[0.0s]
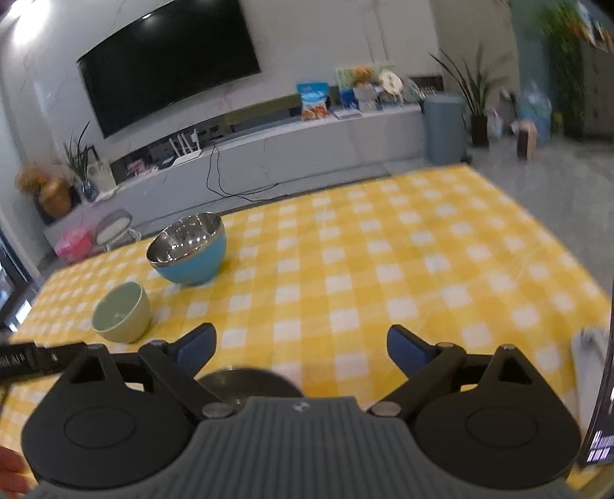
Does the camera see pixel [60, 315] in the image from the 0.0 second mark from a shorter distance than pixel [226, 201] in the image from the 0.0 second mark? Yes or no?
Yes
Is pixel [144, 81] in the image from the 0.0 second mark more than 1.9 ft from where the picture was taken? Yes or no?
Yes
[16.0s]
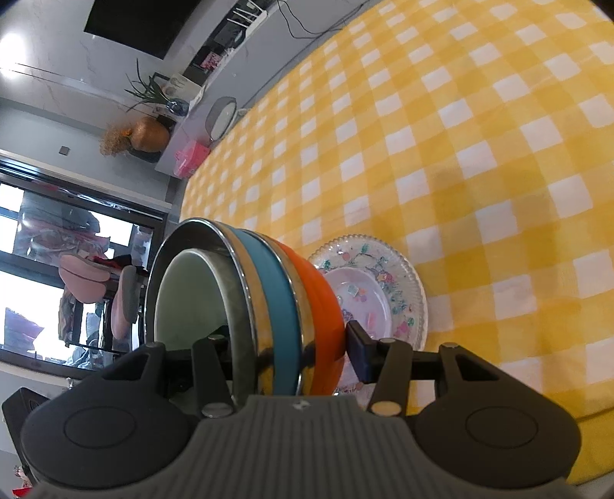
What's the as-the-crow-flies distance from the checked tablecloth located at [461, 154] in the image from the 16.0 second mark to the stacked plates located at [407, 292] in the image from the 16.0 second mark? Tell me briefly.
About 0.4 ft apart.
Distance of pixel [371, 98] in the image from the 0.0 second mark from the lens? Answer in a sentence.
It's roughly 4.8 ft from the lens.
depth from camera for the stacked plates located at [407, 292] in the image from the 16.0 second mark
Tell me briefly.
Around 0.7 ft.
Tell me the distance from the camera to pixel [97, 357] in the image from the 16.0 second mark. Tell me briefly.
6.9 ft from the camera.
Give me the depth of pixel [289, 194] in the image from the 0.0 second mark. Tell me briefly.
About 5.0 ft from the camera.
